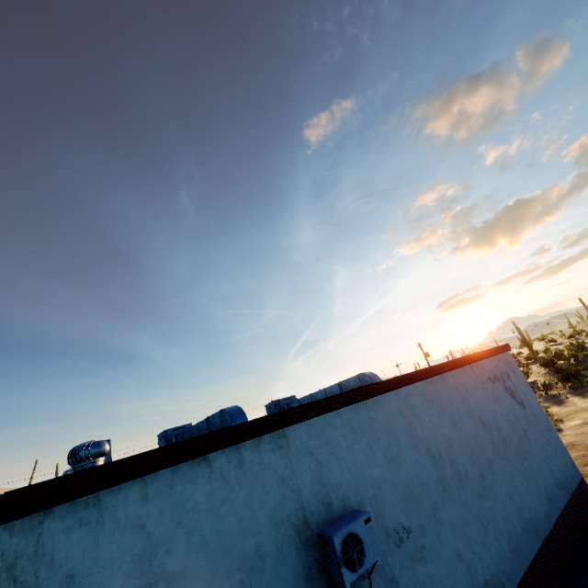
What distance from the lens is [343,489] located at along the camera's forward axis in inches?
189

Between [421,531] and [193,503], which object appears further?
[421,531]

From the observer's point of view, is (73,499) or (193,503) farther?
(193,503)

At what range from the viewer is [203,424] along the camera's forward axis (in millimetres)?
8273

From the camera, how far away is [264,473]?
429 cm

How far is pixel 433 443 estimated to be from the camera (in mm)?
6363

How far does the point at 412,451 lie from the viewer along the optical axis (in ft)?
19.5

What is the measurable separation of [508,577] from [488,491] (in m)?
1.40

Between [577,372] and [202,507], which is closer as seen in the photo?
[202,507]

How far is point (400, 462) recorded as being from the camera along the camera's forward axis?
5656mm

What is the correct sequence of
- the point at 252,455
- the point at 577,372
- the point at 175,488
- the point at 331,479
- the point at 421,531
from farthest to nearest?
the point at 577,372 → the point at 421,531 → the point at 331,479 → the point at 252,455 → the point at 175,488

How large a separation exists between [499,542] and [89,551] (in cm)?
736

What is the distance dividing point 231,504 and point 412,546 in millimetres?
3375

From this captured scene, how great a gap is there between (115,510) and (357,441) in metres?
3.81

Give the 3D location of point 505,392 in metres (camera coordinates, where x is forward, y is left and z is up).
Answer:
(8.99, -6.48, -3.02)

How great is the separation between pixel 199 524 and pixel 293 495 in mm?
1373

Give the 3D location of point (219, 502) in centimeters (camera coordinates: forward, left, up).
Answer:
(383, 98, -271)

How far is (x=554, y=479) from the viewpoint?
8133 mm

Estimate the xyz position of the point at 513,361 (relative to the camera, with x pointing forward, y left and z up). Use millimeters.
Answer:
(10281, -7663, -2361)

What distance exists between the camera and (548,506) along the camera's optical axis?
7395 millimetres

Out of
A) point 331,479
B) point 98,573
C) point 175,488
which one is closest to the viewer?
point 98,573

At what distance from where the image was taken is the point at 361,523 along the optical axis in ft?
14.0

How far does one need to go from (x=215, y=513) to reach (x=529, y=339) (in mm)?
68615
